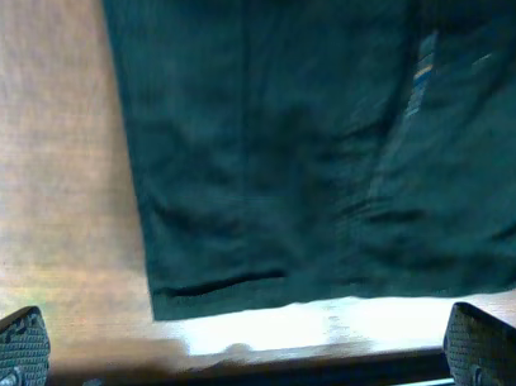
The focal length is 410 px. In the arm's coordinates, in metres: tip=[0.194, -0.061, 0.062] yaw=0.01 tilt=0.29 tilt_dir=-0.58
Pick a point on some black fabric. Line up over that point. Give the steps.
Black fabric: at (388, 106)
Where the gripper would land: (199, 155)
Error right in the picture ~ 0.076 m
Error up in the picture ~ 0.013 m
Picture right, in the arm's axes = (cos(yaw), sin(yaw)) = (cos(0.01), sin(0.01)) = (1.000, 0.010)
Picture up, in the arm's axes = (-sin(yaw), cos(yaw)) = (-0.010, 1.000)
Move = error right * picture right + error up * picture up = 0.076 * (1.000, 0.010) + 0.013 * (-0.010, 1.000) = (0.076, 0.014) m
New position = tip + move = (0.194, -0.061) + (0.076, 0.014) = (0.270, -0.047) m
Distance to move = sqrt(0.076**2 + 0.014**2) = 0.077 m
Lined up to begin with (within 0.02 m)? 0.077 >= 0.02, so no
